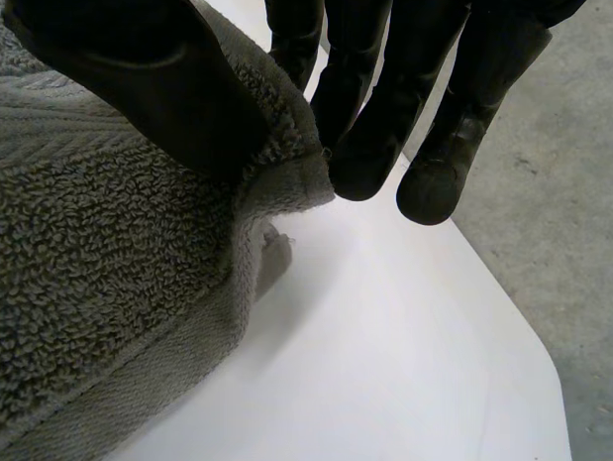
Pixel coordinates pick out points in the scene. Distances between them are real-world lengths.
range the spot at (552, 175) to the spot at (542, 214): 47mm
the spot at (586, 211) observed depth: 445mm
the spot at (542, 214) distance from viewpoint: 467mm
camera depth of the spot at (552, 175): 451mm
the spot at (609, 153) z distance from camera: 421mm
